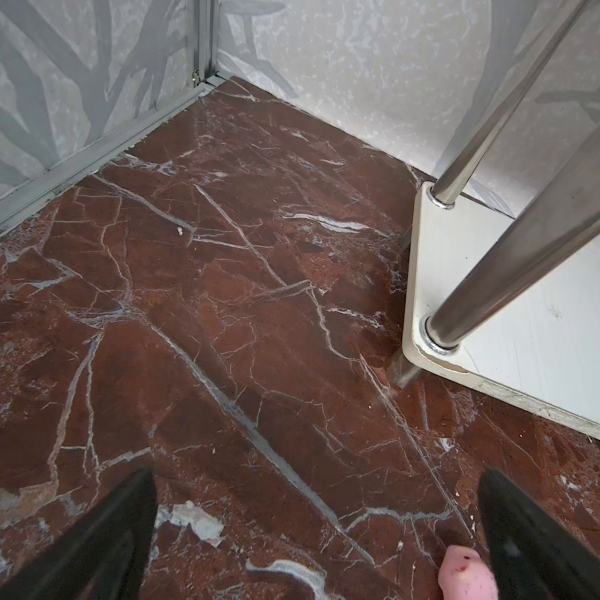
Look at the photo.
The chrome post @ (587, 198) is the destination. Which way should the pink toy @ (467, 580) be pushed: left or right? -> right
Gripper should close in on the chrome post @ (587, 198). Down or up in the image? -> up
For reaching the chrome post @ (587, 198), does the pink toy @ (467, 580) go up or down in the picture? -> up
